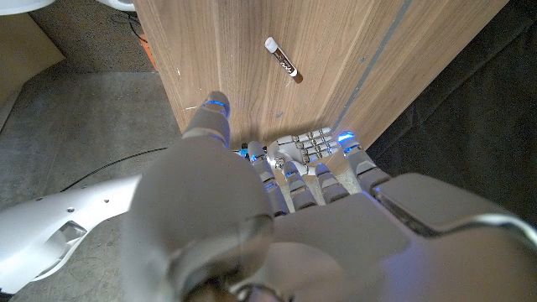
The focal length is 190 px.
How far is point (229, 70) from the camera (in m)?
0.376
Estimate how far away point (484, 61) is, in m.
0.467
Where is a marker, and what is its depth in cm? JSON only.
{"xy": [271, 45], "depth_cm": 34.5}
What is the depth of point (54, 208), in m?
0.301
